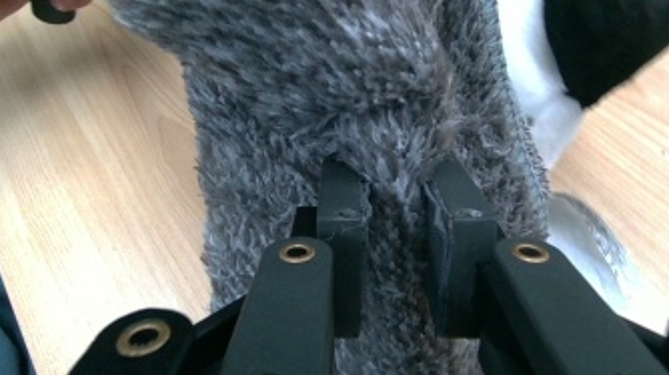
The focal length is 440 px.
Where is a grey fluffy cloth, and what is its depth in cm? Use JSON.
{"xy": [321, 17], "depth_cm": 8.3}
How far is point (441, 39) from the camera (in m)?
0.102
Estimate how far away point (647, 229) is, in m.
0.212
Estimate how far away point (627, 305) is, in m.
0.200
